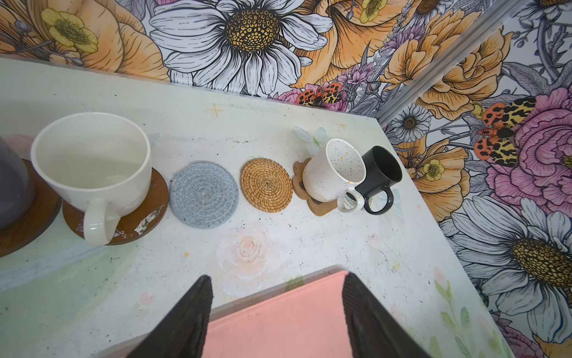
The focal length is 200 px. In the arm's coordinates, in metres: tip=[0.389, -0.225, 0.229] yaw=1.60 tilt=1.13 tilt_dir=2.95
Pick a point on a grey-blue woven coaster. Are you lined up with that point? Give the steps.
Grey-blue woven coaster: pixel (203, 195)
Going straight down, the gripper lands at: (205, 313)
Gap right in the image ≈ -0.033 m
Gap up in the image ≈ 0.144 m
Image right, in the arm's axes = (cos(yaw), sin(yaw)) = (cos(1.60), sin(1.60)) = (-0.029, 1.000)
Image up, in the arm's axes = (-sin(yaw), cos(yaw)) = (-1.000, -0.029)
Move = gap right · image right + gap up · image up = -0.033 · (-0.029, 1.000) + 0.144 · (-1.000, -0.029) = (-0.143, -0.037) m
Goal = tip + move = (0.389, -0.225) + (-0.143, -0.037) = (0.246, -0.262) m
Distance to move = √((-0.143)² + (-0.037)²) = 0.148 m
Lined up (within 0.02 m)? 0.148 ≥ 0.02, so no
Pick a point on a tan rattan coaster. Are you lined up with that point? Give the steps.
Tan rattan coaster: pixel (265, 179)
Going straight down, the gripper lands at: (205, 313)
Gap right in the image ≈ 0.070 m
Gap up in the image ≈ 0.200 m
Image right, in the arm's axes = (cos(yaw), sin(yaw)) = (cos(1.60), sin(1.60)) = (-0.029, 1.000)
Image up, in the arm's axes = (-sin(yaw), cos(yaw)) = (-1.000, -0.029)
Move = gap right · image right + gap up · image up = 0.070 · (-0.029, 1.000) + 0.200 · (-1.000, -0.029) = (-0.202, 0.064) m
Goal = tip + move = (0.389, -0.225) + (-0.202, 0.064) = (0.187, -0.161) m
Distance to move = √((-0.202)² + 0.064²) = 0.212 m
Lined up (within 0.02 m)? 0.212 ≥ 0.02, so no
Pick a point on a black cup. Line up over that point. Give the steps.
Black cup: pixel (380, 175)
Going straight down, the gripper lands at: (205, 313)
Gap right in the image ≈ 0.273 m
Gap up in the image ≈ 0.207 m
Image right, in the arm's axes = (cos(yaw), sin(yaw)) = (cos(1.60), sin(1.60)) = (-0.029, 1.000)
Image up, in the arm's axes = (-sin(yaw), cos(yaw)) = (-1.000, -0.029)
Move = gap right · image right + gap up · image up = 0.273 · (-0.029, 1.000) + 0.207 · (-1.000, -0.029) = (-0.215, 0.267) m
Goal = tip + move = (0.389, -0.225) + (-0.215, 0.267) = (0.174, 0.042) m
Distance to move = √((-0.215)² + 0.267²) = 0.343 m
Already lined up (within 0.02 m)? 0.343 ≥ 0.02, so no
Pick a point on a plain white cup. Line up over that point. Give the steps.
Plain white cup: pixel (92, 149)
Going straight down, the gripper lands at: (205, 313)
Gap right in the image ≈ -0.158 m
Gap up in the image ≈ 0.137 m
Image right, in the arm's axes = (cos(yaw), sin(yaw)) = (cos(1.60), sin(1.60)) = (-0.029, 1.000)
Image up, in the arm's axes = (-sin(yaw), cos(yaw)) = (-1.000, -0.029)
Move = gap right · image right + gap up · image up = -0.158 · (-0.029, 1.000) + 0.137 · (-1.000, -0.029) = (-0.132, -0.162) m
Goal = tip + move = (0.389, -0.225) + (-0.132, -0.162) = (0.257, -0.387) m
Distance to move = √((-0.132)² + (-0.162)²) = 0.209 m
Already lined up (within 0.02 m)? 0.209 ≥ 0.02, so no
